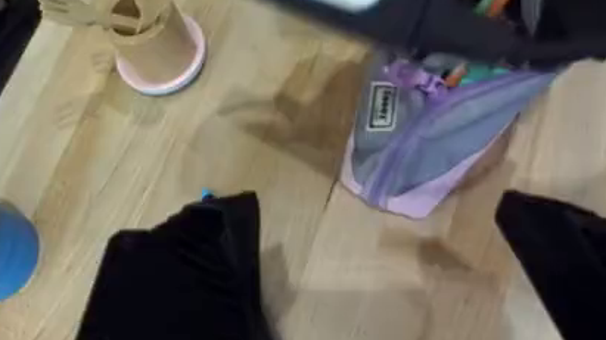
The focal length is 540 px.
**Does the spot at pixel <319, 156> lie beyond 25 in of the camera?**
No.

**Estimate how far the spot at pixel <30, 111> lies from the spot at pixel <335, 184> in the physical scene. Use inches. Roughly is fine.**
11

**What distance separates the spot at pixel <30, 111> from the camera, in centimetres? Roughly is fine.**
46

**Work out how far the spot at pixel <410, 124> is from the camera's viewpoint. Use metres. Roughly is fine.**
0.34

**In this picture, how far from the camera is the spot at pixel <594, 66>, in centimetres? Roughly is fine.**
44

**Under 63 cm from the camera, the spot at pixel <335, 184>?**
Yes.

